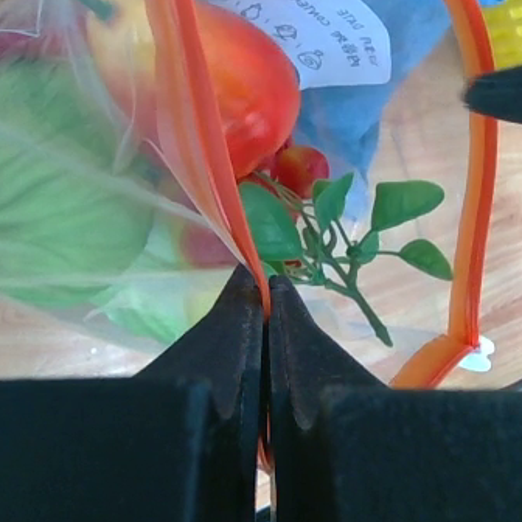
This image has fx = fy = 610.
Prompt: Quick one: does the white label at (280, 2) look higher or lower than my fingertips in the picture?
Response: higher

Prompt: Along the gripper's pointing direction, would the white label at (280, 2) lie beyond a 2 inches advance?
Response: yes

